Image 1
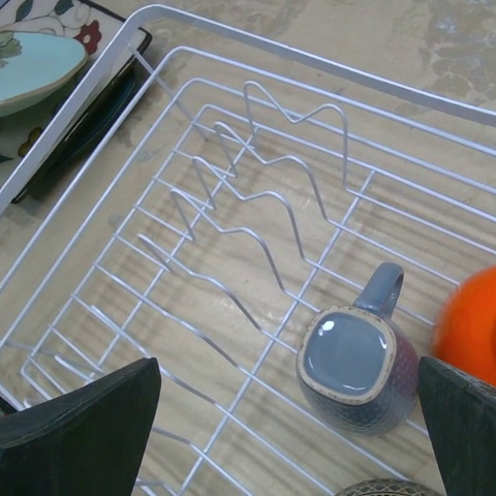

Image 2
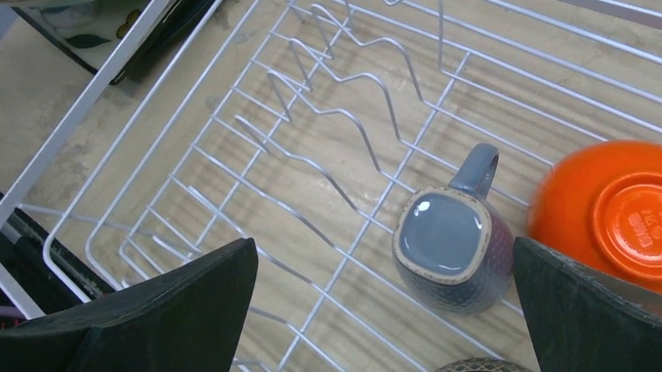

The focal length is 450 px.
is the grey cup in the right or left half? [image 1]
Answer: right
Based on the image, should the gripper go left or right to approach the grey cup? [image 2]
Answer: right
